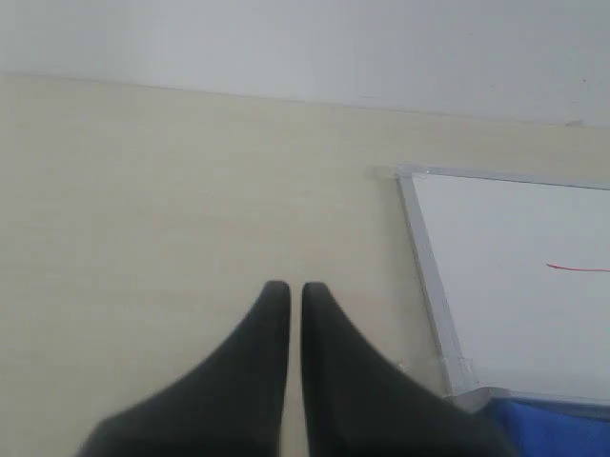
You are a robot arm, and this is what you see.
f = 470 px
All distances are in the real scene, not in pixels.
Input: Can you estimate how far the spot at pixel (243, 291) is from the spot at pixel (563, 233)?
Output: 29.4 cm
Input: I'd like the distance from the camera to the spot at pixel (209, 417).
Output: 5.8 cm
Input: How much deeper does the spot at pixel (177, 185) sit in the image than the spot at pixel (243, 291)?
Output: 11.2 cm
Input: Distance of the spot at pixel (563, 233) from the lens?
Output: 43.1 cm
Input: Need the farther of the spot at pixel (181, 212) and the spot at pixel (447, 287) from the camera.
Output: the spot at pixel (181, 212)
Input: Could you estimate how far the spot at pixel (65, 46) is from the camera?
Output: 65.5 cm
